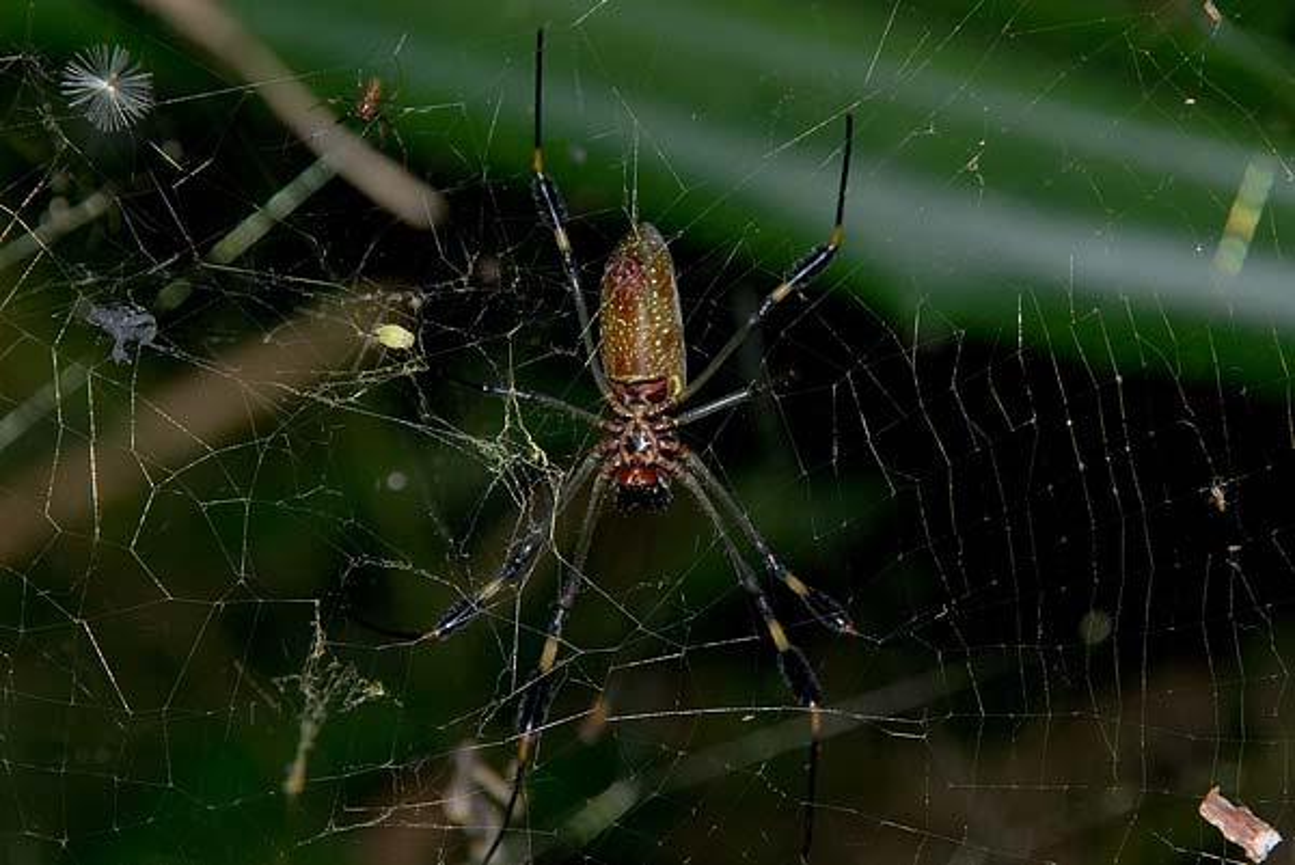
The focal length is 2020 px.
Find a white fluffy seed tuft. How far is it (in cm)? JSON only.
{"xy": [106, 87], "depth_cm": 26.4}
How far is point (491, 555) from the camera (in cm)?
32.5
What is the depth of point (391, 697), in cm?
32.4
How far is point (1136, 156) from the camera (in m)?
0.266
